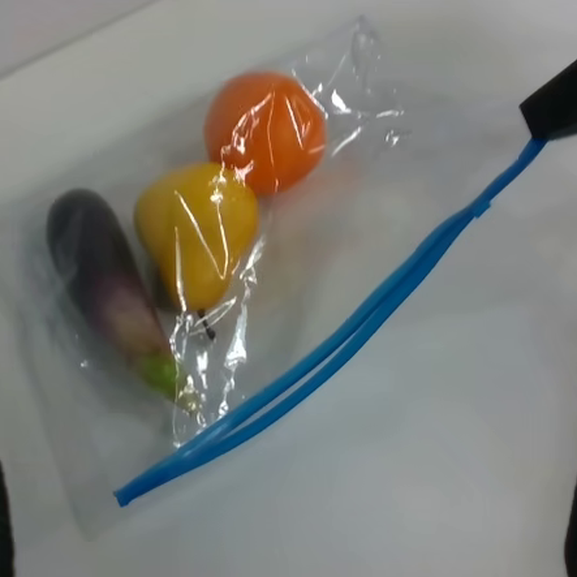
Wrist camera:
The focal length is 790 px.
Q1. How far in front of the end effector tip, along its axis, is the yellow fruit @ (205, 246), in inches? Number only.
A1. 12.2

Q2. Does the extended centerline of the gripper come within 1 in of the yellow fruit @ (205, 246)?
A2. No.

